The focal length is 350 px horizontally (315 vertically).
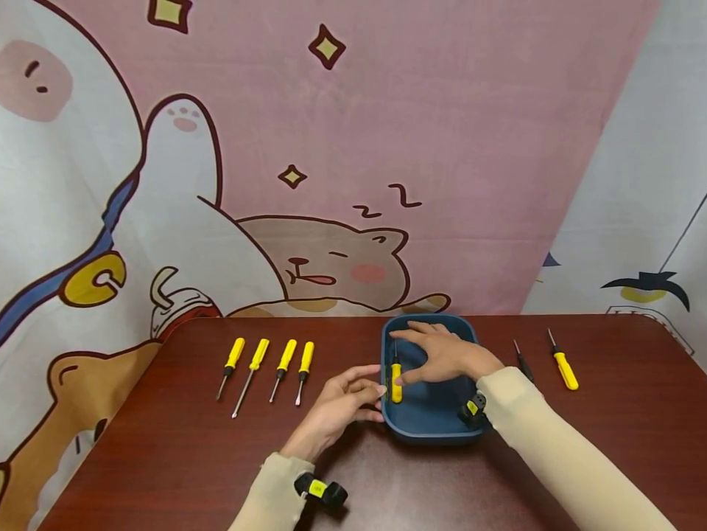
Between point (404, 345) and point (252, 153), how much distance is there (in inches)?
17.58

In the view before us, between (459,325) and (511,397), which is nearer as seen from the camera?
(511,397)

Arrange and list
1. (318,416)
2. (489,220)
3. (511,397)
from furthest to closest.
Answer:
1. (489,220)
2. (318,416)
3. (511,397)

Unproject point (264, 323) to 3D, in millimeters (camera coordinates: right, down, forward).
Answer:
(-187, 137, 756)

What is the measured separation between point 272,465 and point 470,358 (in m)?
0.283

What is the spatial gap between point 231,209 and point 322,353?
330 mm

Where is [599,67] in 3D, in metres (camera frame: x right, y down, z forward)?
(0.283, -0.252, 0.378)

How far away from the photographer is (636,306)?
66.1 cm

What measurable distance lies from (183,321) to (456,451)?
60.6 centimetres

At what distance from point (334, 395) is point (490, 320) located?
415 millimetres

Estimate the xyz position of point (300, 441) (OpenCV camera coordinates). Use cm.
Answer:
(-6.4, 24.1, 43.3)

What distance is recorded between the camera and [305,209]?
1.826ft

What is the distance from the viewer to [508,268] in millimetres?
616

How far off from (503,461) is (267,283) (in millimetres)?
515

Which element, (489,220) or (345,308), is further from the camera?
(345,308)

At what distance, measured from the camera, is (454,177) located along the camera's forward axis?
0.492 meters

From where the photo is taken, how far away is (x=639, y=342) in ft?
2.022

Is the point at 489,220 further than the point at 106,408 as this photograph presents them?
No

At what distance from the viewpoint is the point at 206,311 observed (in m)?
0.778

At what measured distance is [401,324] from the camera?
0.630 m

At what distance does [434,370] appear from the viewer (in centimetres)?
47.8

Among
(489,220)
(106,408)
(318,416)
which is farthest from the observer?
(106,408)

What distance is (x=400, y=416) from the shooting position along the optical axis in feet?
1.784
